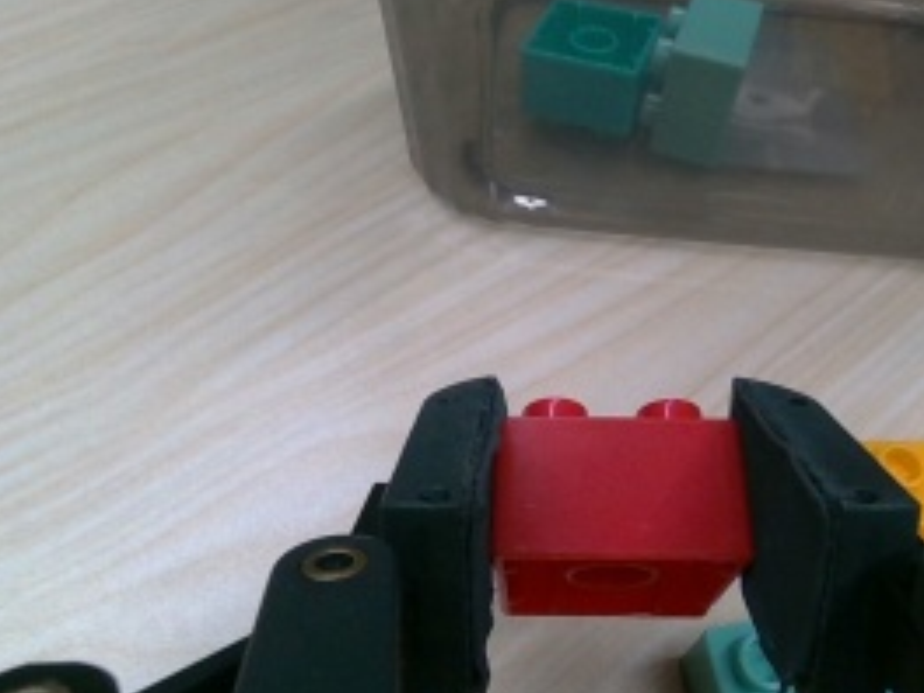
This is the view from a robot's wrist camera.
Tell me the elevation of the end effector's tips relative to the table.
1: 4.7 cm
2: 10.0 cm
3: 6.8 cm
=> 1
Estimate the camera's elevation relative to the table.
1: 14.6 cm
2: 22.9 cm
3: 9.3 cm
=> 1
